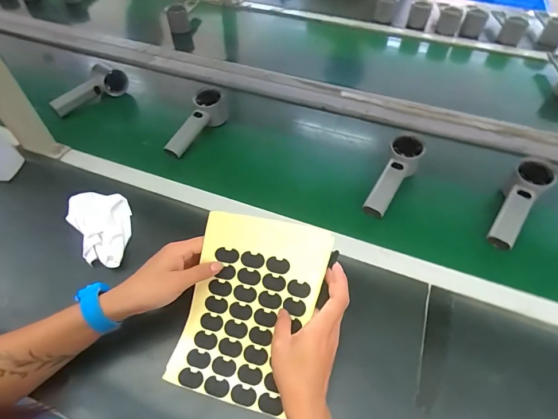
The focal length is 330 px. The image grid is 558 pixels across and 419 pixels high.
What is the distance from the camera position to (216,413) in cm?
38.2

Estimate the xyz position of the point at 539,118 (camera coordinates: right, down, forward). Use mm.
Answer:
(619, -216, 787)

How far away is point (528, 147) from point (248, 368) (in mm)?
636

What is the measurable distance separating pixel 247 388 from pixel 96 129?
1.939ft

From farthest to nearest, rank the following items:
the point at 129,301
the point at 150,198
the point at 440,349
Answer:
the point at 150,198
the point at 440,349
the point at 129,301

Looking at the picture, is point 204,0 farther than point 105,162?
Yes

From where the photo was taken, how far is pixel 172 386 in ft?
1.306

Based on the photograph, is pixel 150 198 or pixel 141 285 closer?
pixel 141 285

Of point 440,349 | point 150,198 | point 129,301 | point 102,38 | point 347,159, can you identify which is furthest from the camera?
point 102,38

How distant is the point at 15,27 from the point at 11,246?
0.715 metres

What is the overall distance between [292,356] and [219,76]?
2.243 ft

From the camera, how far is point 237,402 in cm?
37.4

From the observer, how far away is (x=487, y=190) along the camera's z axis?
0.582 metres

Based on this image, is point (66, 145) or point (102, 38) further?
point (102, 38)

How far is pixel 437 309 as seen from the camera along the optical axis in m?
0.425

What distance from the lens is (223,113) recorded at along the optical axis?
2.169 ft

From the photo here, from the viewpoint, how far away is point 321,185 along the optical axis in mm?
603

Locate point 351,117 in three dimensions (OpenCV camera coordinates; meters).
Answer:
(0.150, -0.191, 0.689)

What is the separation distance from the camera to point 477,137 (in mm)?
639

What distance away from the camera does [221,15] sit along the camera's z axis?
1.084 m

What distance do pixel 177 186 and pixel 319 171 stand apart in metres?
0.255

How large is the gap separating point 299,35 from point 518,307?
0.968 m

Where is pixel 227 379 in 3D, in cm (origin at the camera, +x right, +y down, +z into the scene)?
(-6.0, 19.8, 38.7)
